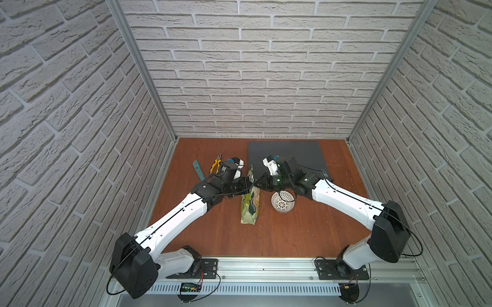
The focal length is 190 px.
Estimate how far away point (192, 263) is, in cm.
64.4
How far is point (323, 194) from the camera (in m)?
0.546
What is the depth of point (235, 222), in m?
0.886
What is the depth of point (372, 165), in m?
1.051
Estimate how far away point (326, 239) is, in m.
0.843
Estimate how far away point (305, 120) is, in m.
1.170
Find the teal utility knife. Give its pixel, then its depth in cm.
(197, 167), 106.5 cm
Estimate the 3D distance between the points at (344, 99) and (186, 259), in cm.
108.5
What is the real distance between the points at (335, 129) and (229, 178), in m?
0.910
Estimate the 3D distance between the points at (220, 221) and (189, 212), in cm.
42.2
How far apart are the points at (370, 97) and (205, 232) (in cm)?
111.2
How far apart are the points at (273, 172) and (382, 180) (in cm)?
64.6
